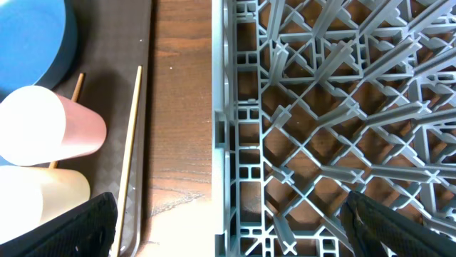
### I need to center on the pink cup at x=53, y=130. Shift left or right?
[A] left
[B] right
[A] left

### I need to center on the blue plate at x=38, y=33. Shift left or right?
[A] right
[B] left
[B] left

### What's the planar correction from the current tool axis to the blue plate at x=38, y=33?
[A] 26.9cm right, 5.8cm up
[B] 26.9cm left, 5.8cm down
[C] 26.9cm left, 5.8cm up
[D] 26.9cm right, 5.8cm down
[C] 26.9cm left, 5.8cm up

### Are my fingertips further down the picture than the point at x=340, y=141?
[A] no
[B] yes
[B] yes

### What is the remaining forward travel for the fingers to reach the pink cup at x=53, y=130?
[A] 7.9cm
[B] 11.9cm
[B] 11.9cm

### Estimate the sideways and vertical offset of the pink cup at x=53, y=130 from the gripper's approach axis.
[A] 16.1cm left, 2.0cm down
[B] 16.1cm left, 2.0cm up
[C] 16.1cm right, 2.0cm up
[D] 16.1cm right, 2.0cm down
[A] 16.1cm left, 2.0cm down

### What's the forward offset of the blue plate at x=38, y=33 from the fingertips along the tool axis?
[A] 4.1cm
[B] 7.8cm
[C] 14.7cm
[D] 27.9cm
[D] 27.9cm

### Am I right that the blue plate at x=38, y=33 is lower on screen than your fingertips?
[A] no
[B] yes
[A] no

